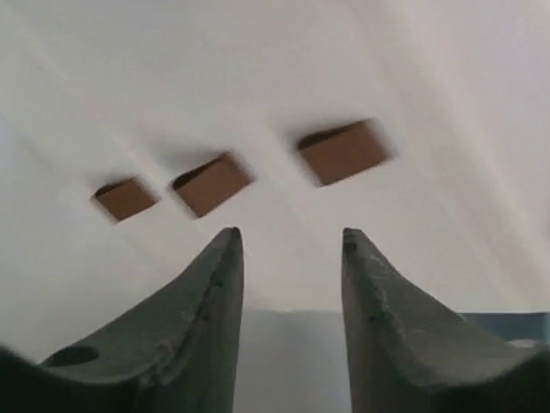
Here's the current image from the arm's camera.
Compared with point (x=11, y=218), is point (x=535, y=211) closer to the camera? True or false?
true
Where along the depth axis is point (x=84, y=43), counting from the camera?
approximately 243 mm
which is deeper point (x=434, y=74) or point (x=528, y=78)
point (x=528, y=78)
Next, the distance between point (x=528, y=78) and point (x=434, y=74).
approximately 131 mm
